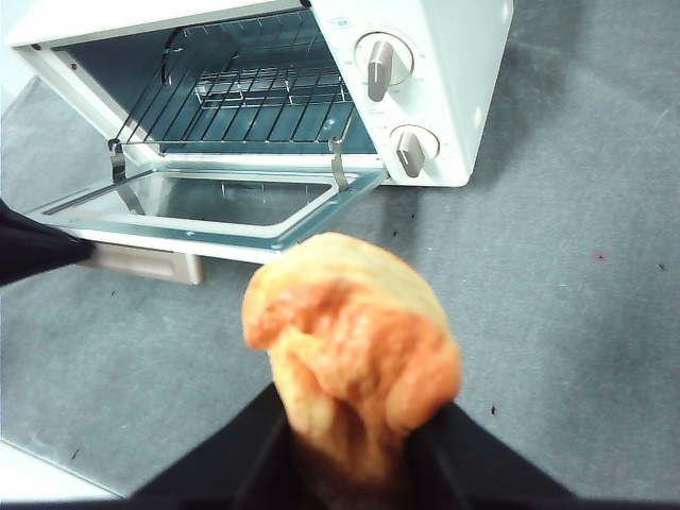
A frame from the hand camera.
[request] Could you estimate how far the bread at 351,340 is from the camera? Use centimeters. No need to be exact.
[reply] 8
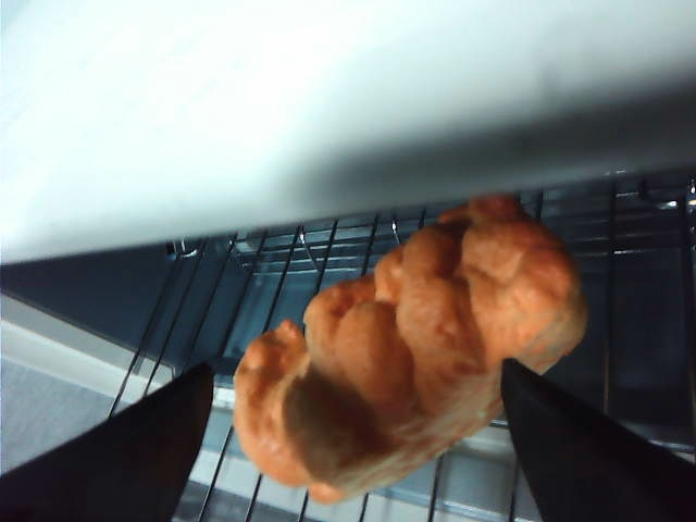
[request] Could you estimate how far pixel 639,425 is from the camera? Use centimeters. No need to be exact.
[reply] 16
